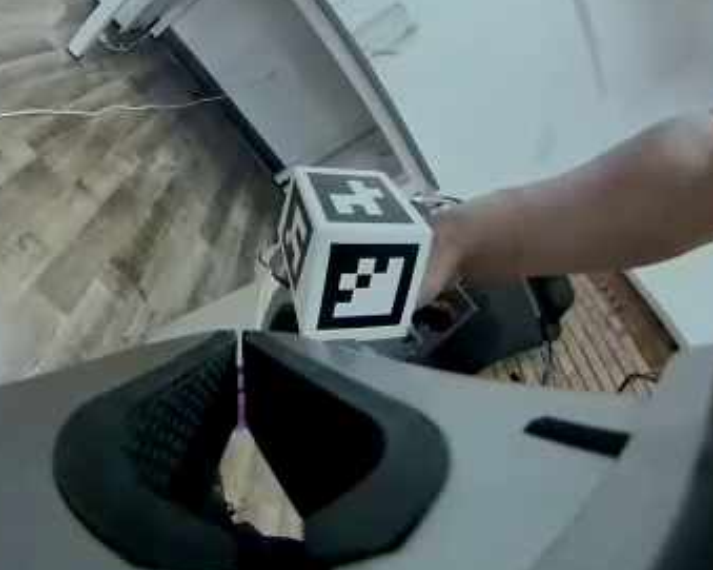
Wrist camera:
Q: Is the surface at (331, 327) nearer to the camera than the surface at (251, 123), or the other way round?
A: the surface at (331, 327)
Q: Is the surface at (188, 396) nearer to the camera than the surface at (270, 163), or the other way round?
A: the surface at (188, 396)
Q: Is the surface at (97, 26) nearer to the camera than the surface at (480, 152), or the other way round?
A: the surface at (97, 26)
